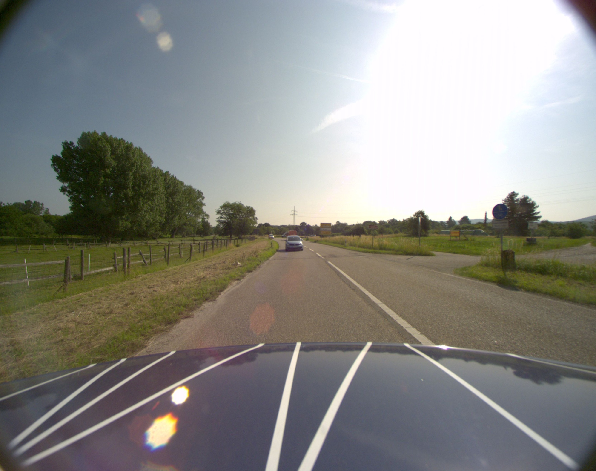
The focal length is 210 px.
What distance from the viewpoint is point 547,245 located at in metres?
16.6

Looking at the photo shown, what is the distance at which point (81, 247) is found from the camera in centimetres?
4456

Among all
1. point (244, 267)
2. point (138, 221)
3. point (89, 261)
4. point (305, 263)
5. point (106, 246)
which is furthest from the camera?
point (138, 221)

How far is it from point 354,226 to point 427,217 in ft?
78.0

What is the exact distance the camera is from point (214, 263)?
43.7 ft

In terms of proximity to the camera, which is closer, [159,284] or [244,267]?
[159,284]

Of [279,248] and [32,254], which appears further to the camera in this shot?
[32,254]

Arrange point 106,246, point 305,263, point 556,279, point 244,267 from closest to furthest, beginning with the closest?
1. point 556,279
2. point 244,267
3. point 305,263
4. point 106,246

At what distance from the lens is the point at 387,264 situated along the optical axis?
10.9 meters

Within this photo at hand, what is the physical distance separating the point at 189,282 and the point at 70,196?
7848 centimetres

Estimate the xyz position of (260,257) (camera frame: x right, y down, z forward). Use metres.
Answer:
(-2.56, 1.33, 13.98)

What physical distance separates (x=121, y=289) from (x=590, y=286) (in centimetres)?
1431

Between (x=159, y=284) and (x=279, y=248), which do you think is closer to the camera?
(x=159, y=284)

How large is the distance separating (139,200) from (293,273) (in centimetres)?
7306

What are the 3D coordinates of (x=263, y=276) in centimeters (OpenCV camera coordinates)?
(-151, 164, 883)

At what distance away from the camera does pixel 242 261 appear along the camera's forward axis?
1148cm

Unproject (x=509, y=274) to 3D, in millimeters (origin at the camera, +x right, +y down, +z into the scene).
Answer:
(6972, 1221, 6934)

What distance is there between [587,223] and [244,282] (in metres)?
103

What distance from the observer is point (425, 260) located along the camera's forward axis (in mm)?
12029

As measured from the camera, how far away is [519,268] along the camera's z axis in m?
7.06

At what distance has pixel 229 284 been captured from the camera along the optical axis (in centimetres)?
697

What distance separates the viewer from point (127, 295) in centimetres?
685

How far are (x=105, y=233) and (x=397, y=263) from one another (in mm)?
99287
